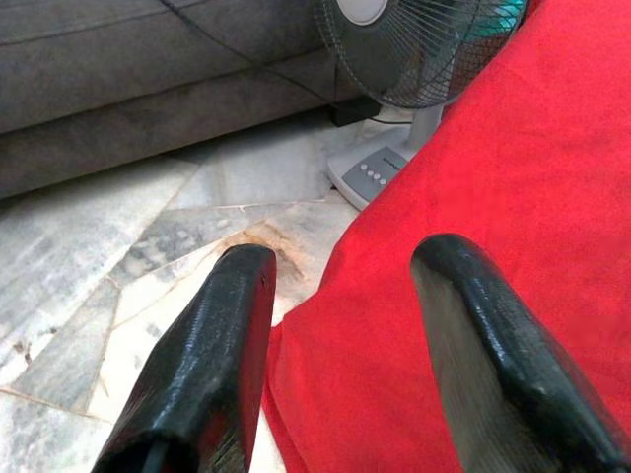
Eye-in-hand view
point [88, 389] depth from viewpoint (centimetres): 55.9
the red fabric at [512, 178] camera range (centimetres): 28.5
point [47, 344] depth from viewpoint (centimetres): 59.9
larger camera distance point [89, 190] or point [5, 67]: point [89, 190]
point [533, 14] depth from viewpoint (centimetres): 30.4
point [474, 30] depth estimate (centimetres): 45.2
